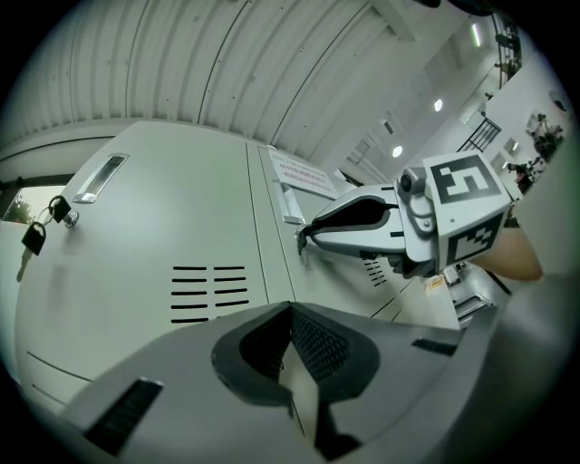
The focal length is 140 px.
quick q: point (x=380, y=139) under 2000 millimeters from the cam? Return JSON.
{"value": false}
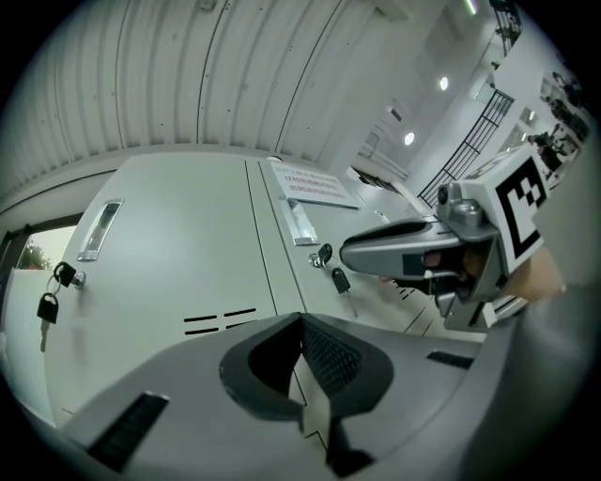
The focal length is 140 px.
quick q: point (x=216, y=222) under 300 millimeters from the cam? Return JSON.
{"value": true}
